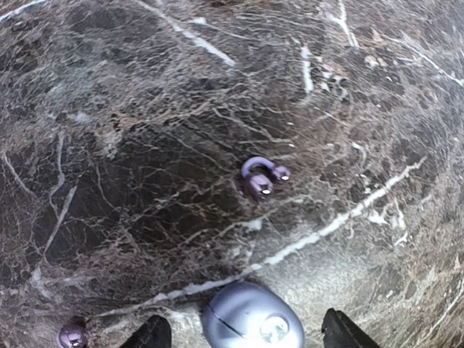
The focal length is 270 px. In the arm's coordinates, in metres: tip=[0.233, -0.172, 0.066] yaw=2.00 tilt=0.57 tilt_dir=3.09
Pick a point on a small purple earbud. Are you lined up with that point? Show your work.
Small purple earbud: at (259, 186)
Spot straight below the gripper: (226, 297)
Offset right in the image ≈ 0.019 m
Offset up in the image ≈ 0.058 m
Image right, in the arm's axes = (cos(yaw), sin(yaw)) = (cos(2.00), sin(2.00)) = (-0.416, 0.909)
Image up, in the arm's axes = (-sin(yaw), cos(yaw)) = (-0.909, -0.416)
Move = offset right · image right + offset up · image up = 0.019 · (-0.416, 0.909) + 0.058 · (-0.909, -0.416) = (-0.061, -0.007) m
New position = tip + move = (0.233, -0.172) + (-0.061, -0.007) = (0.172, -0.179) m
Distance to move = √((-0.061)² + (-0.007)²) = 0.061 m
Lined up (within 0.02 m)? 0.061 ≥ 0.02, so no
